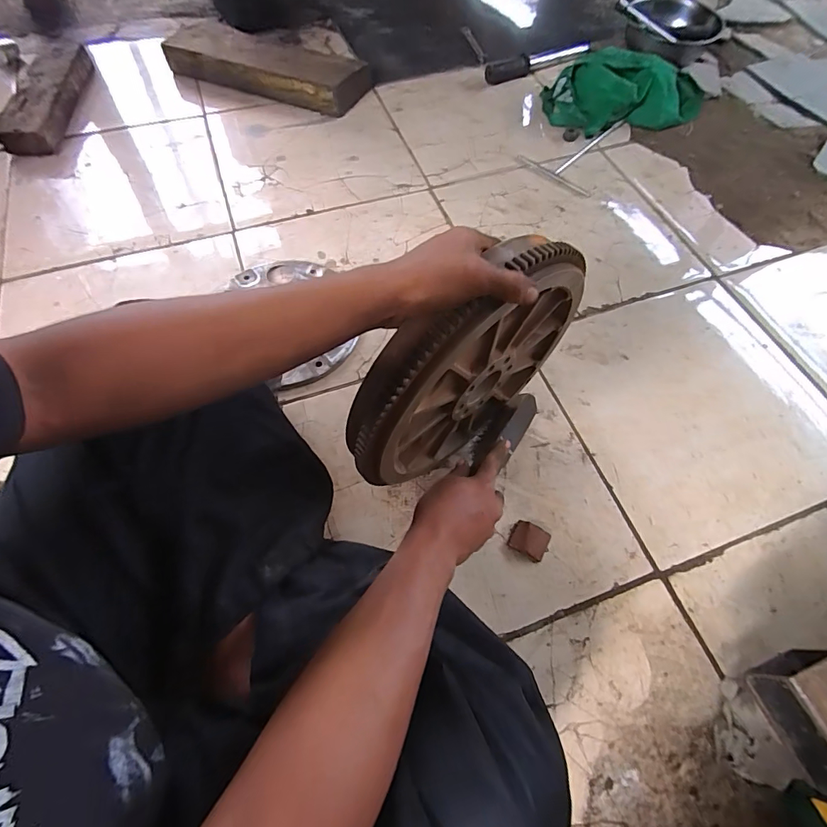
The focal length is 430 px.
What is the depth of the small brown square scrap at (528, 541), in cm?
56.5
